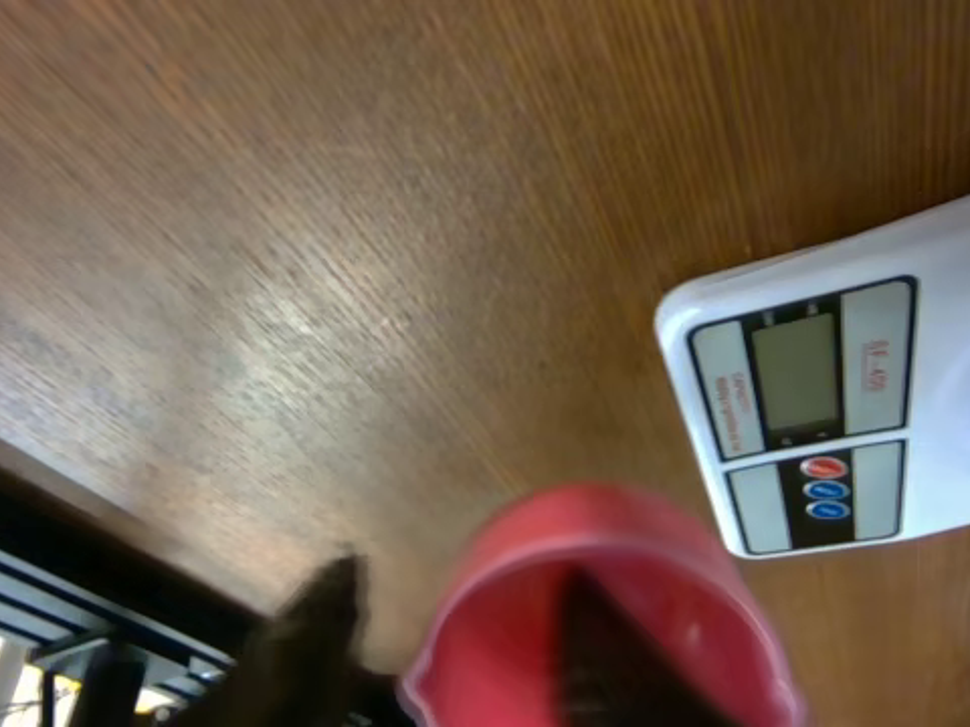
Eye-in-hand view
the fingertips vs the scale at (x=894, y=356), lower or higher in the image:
Lower
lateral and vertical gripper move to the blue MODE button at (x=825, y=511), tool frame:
Right by 0.132 m; down by 0.083 m
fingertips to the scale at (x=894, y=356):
0.149 m
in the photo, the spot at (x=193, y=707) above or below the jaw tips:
Below
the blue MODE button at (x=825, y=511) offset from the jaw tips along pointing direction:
0.122 m
